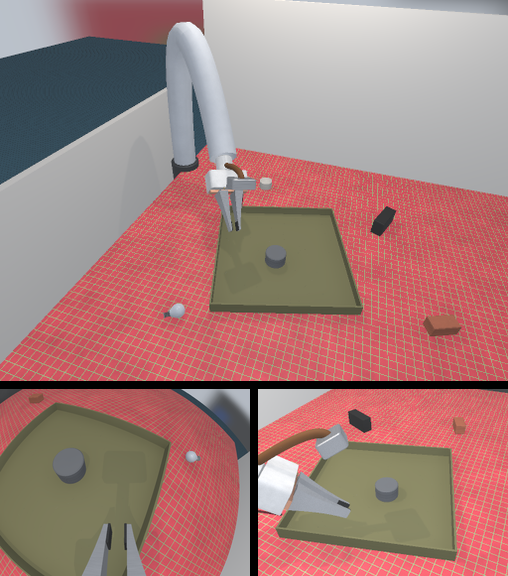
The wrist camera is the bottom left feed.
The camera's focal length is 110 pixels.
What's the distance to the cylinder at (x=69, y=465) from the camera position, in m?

0.139 m

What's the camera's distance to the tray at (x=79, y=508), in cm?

14.8 cm

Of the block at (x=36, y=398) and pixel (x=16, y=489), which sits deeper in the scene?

the block at (x=36, y=398)

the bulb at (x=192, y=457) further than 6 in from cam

yes

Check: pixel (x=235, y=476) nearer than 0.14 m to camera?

no

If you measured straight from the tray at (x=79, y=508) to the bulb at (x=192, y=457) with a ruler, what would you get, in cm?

23.5 cm

